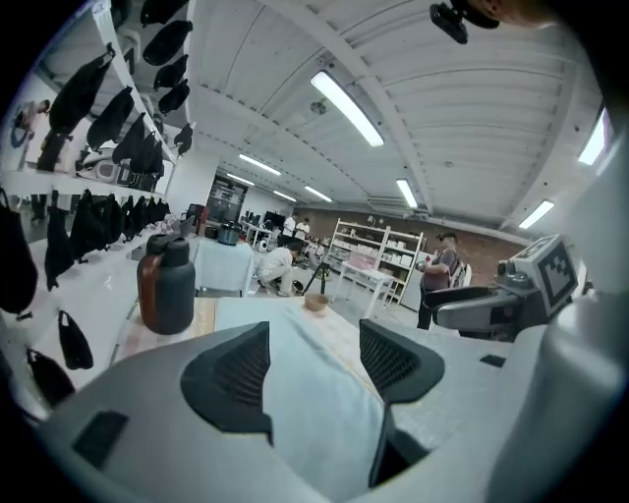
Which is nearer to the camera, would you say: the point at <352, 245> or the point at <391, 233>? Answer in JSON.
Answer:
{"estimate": "point at <391, 233>"}
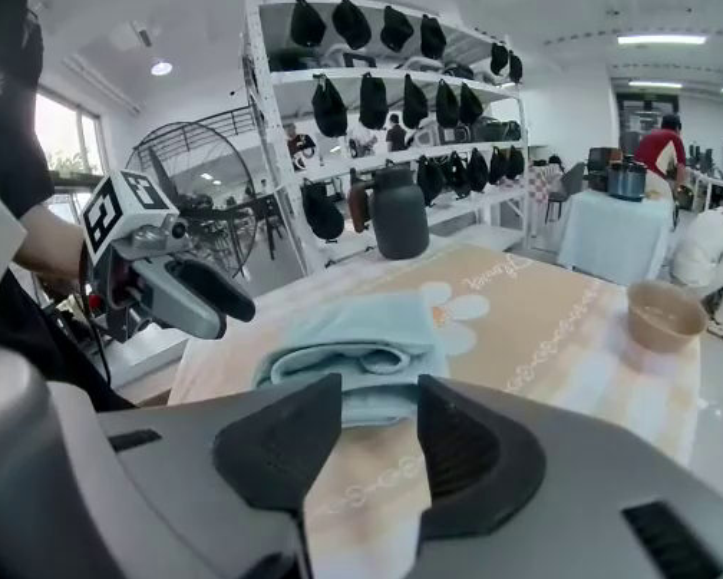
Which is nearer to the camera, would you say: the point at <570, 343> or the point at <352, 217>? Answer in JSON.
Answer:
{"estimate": "point at <570, 343>"}
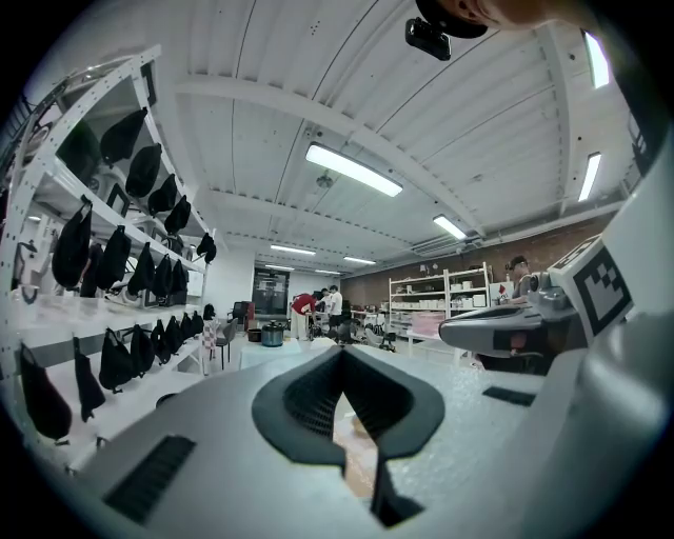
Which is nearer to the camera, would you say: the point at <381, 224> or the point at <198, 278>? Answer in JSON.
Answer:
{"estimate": "point at <381, 224>"}
